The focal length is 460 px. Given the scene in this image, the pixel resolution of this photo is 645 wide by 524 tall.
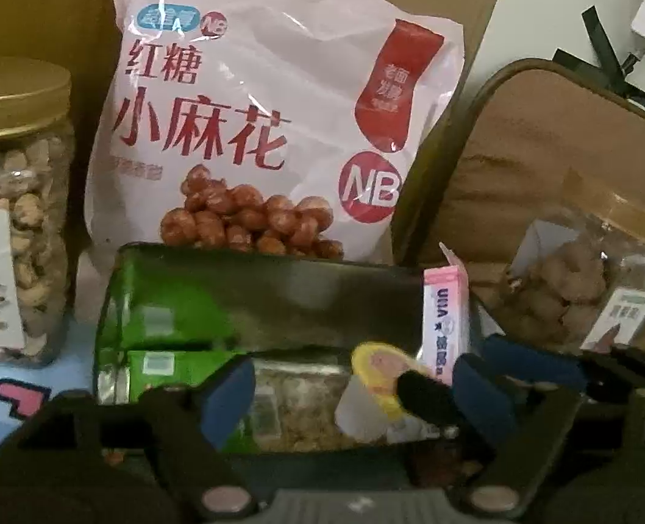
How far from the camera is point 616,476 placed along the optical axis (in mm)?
55

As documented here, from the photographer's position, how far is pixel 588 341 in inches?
10.07

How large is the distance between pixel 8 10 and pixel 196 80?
0.492 ft

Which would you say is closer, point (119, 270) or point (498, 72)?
point (119, 270)

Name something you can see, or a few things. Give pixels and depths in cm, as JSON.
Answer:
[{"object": "upright pink carton", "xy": [448, 320], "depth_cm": 25.7}, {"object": "upright pink-and-white plastic snack bag", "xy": [276, 113], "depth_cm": 23.1}, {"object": "round yellow-lidded cup", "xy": [380, 366], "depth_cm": 22.2}]

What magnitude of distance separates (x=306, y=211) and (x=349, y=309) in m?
0.060

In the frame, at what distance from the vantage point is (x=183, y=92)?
213mm

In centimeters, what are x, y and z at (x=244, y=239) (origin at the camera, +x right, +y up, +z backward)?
(-4.2, 1.2, -24.3)

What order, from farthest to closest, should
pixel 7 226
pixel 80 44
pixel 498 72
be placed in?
1. pixel 498 72
2. pixel 80 44
3. pixel 7 226

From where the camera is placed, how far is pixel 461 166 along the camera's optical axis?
344 millimetres

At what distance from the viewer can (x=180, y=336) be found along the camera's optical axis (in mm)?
234

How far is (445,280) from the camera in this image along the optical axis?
269mm

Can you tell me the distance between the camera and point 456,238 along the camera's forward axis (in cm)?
37.6

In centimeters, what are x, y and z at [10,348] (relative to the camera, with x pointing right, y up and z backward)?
(-17.2, -4.7, -20.3)

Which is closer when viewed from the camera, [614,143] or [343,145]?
[343,145]

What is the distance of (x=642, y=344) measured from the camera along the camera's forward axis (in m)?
0.425

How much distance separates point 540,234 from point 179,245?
241 mm
